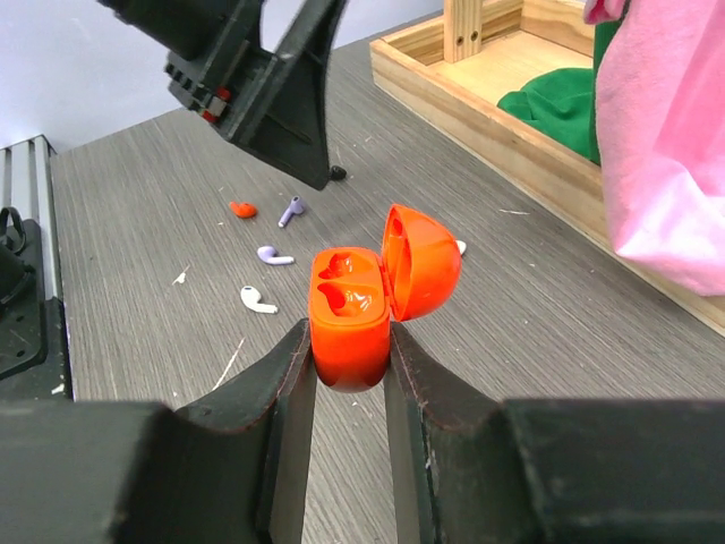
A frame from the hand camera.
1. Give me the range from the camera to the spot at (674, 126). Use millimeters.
258mm.
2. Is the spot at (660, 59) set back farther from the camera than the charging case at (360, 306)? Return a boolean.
True
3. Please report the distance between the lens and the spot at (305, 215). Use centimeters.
41.3cm.
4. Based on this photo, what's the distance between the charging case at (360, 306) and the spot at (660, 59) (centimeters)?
17.5cm.
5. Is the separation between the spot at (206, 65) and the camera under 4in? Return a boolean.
False
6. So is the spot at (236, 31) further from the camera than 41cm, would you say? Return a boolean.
False
